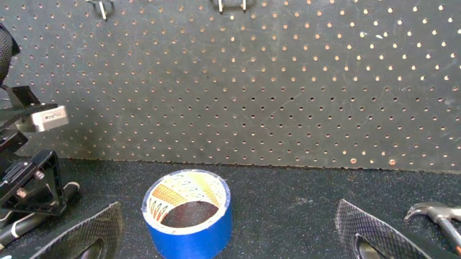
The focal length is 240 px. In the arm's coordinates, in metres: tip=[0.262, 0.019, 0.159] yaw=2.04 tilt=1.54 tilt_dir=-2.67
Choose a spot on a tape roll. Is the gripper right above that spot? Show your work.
Tape roll: pixel (189, 211)
Where the gripper would land: below the image
Gap right in the image ≈ -0.060 m
Gap up in the image ≈ 0.132 m
Image right, in the arm's axes = (cos(yaw), sin(yaw)) = (cos(2.04), sin(2.04)) = (-0.452, 0.892)
Image up, in the arm's axes = (-sin(yaw), cos(yaw)) = (-0.892, -0.452)
Move = gap right * image right + gap up * image up = -0.060 * (-0.452, 0.892) + 0.132 * (-0.892, -0.452) = (-0.091, -0.113) m
New position = tip + move = (0.262, 0.019) + (-0.091, -0.113) = (0.171, -0.094) m
Distance to move = sqrt((-0.091)^2 + (-0.113)^2) = 0.145 m
Lined up (within 0.02 m)? 0.145 >= 0.02, so no
